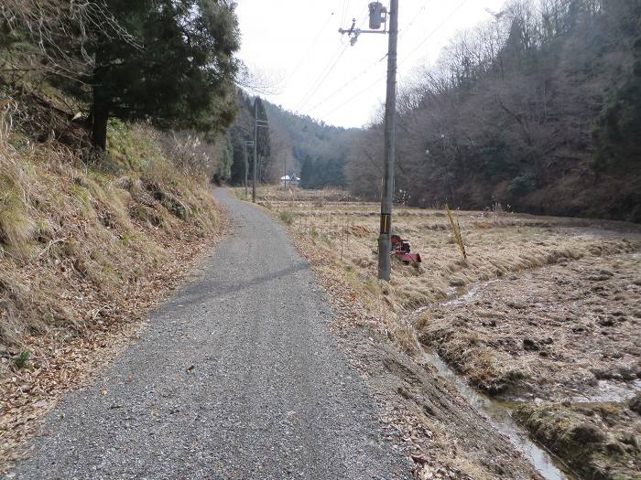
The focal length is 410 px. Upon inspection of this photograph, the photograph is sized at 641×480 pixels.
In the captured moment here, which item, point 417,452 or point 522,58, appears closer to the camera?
point 417,452

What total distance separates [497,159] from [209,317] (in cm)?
4096

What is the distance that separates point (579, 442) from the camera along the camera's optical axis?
4.82 metres

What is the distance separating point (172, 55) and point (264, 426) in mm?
9245

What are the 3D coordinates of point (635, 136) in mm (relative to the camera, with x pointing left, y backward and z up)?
(-17300, -22688, 5691)

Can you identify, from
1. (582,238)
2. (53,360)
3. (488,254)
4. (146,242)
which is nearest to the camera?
(53,360)

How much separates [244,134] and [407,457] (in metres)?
69.8

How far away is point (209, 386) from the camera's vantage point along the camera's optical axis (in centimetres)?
402

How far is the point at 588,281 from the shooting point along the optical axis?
41.2 ft

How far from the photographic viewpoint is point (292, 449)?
3.17 metres

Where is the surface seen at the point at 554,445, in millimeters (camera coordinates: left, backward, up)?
(-2809, -4953, -2474)

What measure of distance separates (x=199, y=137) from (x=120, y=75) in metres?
11.1

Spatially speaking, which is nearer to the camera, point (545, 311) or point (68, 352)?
point (68, 352)

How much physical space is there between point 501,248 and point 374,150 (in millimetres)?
43202

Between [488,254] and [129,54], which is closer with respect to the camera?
[129,54]

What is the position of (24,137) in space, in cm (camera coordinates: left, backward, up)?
(558, -777, 193)

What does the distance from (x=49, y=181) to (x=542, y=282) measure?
12.9 meters

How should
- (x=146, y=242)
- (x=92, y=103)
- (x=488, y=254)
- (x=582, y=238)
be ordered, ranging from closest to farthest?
(x=146, y=242)
(x=92, y=103)
(x=488, y=254)
(x=582, y=238)

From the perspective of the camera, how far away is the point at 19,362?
3.97 meters

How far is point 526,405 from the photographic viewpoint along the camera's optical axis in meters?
5.82

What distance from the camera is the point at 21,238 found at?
17.0ft

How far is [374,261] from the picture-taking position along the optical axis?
12914mm

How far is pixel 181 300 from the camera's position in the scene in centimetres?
666
